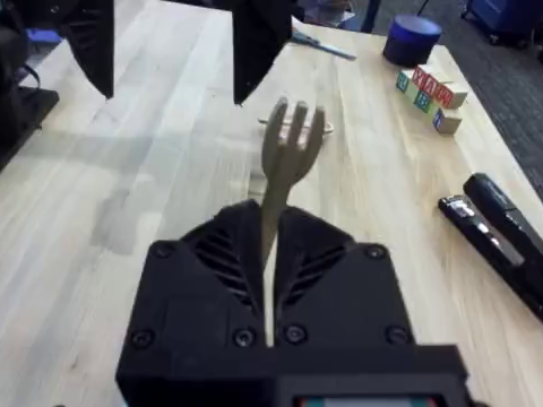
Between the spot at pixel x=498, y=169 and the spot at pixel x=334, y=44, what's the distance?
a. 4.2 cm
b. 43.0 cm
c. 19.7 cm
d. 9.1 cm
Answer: b
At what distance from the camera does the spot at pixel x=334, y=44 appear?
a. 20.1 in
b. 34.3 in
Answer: b
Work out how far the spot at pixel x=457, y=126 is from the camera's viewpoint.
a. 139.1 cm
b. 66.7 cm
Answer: b
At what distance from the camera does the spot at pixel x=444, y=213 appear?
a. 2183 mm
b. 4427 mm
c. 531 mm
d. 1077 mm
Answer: c
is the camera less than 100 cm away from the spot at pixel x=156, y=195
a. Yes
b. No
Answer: a
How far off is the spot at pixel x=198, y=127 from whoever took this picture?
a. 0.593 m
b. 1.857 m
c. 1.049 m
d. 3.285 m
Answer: a
